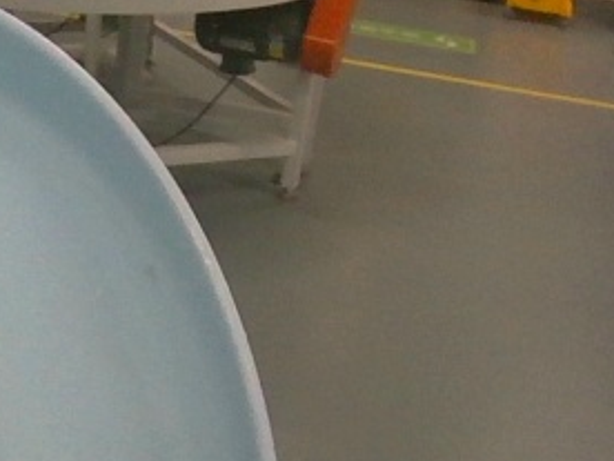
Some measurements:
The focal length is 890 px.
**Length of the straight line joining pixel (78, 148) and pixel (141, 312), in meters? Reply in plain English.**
The segment joining pixel (78, 148) and pixel (141, 312) has a length of 0.025 meters.

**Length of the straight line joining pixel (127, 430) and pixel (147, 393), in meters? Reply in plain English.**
The segment joining pixel (127, 430) and pixel (147, 393) has a length of 0.007 meters.

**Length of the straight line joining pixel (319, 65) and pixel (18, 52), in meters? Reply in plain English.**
The segment joining pixel (319, 65) and pixel (18, 52) has a length of 2.074 meters.

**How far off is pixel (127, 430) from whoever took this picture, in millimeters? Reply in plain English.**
Pixel (127, 430) appears at a camera distance of 112 millimeters.

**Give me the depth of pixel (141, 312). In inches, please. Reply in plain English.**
The depth of pixel (141, 312) is 4.5 inches.

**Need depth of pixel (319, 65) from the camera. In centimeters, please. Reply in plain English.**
Pixel (319, 65) sits 216.2 centimeters from the camera.

